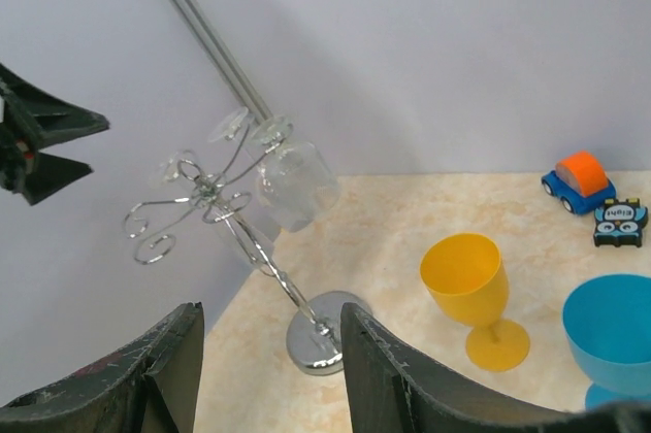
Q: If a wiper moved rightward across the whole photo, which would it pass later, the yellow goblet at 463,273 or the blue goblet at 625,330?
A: The blue goblet.
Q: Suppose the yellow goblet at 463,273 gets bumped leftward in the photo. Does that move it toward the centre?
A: Yes.
